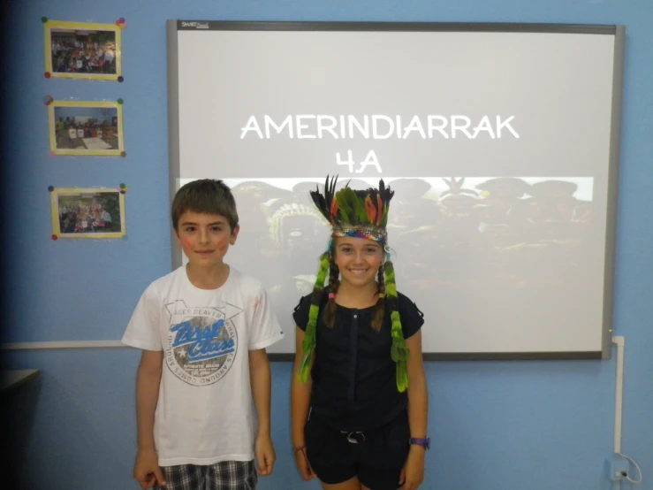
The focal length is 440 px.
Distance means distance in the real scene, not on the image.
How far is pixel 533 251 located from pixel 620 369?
23.8 inches

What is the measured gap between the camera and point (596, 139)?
1658 millimetres

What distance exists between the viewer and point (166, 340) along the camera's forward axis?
127 cm

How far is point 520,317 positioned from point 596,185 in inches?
22.8

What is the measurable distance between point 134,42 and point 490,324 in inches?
66.6

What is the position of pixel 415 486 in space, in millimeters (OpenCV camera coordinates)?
(273, 738, 1344)

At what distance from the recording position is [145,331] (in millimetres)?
1265

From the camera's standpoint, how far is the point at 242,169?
161 cm

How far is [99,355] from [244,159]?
3.04ft

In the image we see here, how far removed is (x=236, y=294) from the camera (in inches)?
51.1

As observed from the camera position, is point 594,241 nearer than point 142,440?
No

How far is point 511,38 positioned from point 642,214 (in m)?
0.85

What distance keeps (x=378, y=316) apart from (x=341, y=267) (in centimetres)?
18

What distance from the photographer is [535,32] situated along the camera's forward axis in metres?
1.62

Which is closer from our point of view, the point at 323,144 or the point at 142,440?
the point at 142,440

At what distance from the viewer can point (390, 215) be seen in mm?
1658

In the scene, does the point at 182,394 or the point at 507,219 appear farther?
the point at 507,219

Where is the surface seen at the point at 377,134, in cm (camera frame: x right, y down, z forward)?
(19, -41, 162)

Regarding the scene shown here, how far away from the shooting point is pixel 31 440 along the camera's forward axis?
5.52 feet

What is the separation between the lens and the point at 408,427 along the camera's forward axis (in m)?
1.36

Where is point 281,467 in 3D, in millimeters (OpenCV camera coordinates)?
(-176, 868, 1719)
